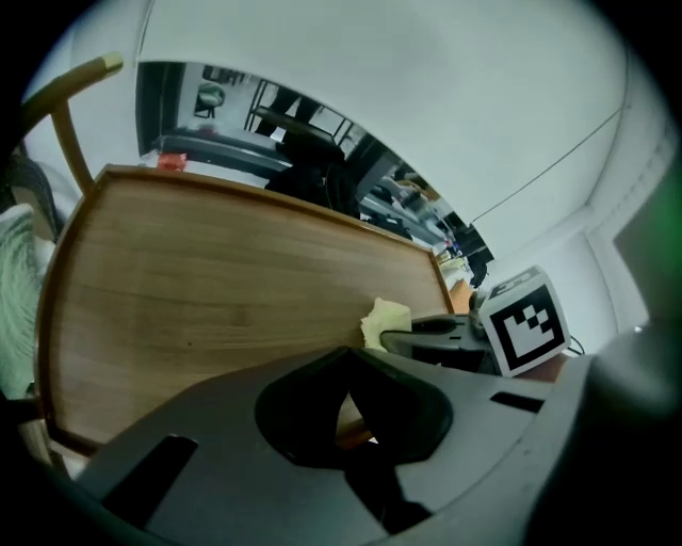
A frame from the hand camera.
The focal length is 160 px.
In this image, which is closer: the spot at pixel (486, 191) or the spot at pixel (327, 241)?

The spot at pixel (327, 241).

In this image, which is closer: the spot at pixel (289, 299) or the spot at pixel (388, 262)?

The spot at pixel (289, 299).

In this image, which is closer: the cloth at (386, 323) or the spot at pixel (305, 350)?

The spot at pixel (305, 350).

